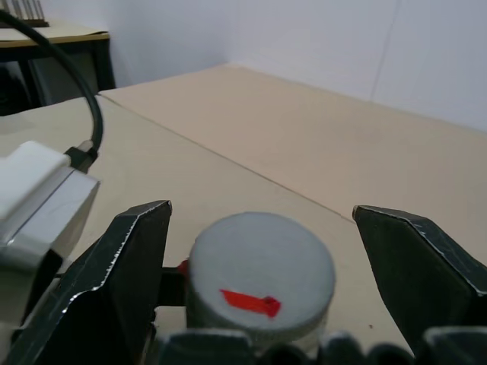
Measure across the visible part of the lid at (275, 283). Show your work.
Actual size ~ 4.5 cm
Opposite edges: (188, 259), (331, 299)
Size in the image = sqrt((331 - 188)**2 + (299 - 259)**2) = 148 px
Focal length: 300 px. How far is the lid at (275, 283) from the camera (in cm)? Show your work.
Depth = focal length * actual size / size in the image = 300 * 4.5 / 148 = 9.1 cm
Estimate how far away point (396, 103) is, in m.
0.60
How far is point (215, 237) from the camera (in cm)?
9.4
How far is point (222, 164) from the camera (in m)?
0.39
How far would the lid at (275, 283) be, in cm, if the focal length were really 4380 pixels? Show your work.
Depth = focal length * actual size / size in the image = 4380 * 4.5 / 148 = 133.2 cm
